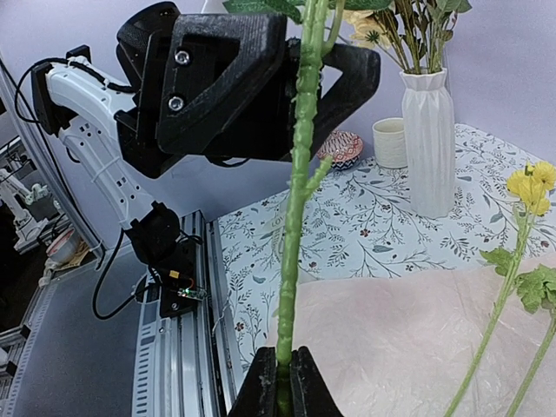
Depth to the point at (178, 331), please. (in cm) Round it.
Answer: Roughly 42 centimetres
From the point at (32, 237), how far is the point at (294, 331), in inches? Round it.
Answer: Roughly 47 inches
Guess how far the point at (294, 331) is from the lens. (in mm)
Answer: Roughly 365 millimetres
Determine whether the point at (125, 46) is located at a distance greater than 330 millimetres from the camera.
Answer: No
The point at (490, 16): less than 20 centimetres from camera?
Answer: No
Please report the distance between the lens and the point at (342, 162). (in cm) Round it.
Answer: Roughly 64 centimetres
